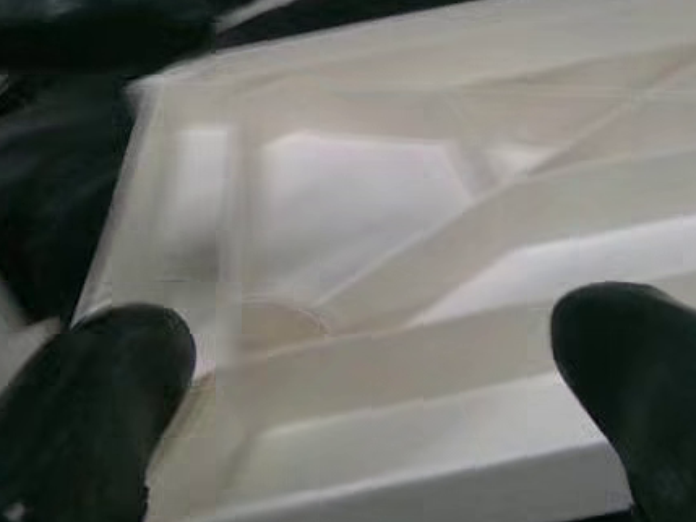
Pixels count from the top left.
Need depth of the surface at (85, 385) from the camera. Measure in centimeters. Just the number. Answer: 7.1
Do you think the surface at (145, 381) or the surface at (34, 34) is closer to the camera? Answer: surface at (145, 381)
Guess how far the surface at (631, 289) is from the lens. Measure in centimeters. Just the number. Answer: 9.2
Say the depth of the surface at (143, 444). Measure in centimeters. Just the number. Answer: 8.0
